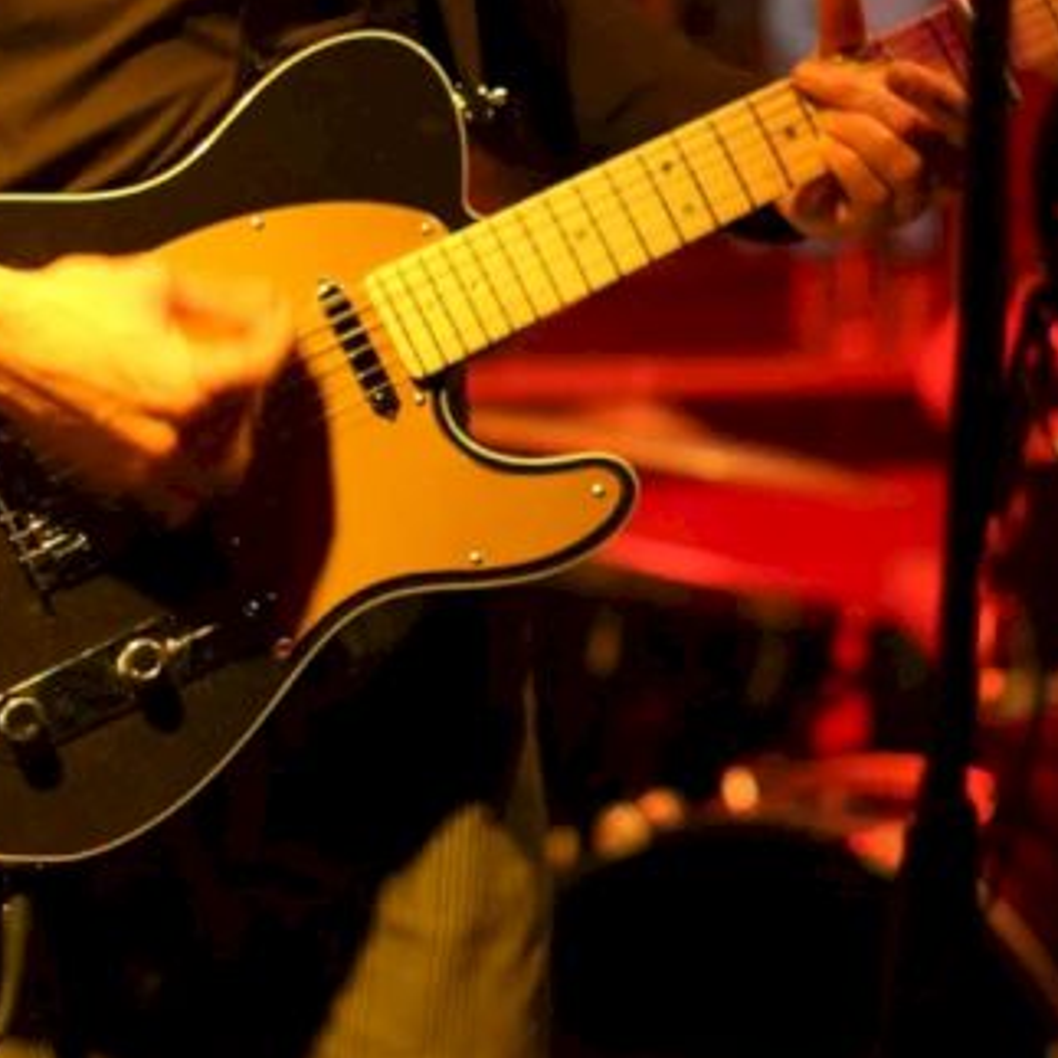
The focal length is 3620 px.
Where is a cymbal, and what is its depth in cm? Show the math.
Pixel: (666, 447)
Endpoints: (473, 414), (876, 483)
Span in the image = sqrt((876 - 473)^2 + (483 - 414)^2) = 409 px
Physical span ≈ 40.3 cm
Depth = focal length * physical span / span in the image = 3620 * 40.3 / 409 = 356.7 cm
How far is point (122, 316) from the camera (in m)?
1.665
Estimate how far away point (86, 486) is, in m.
1.749
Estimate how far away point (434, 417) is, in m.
1.845
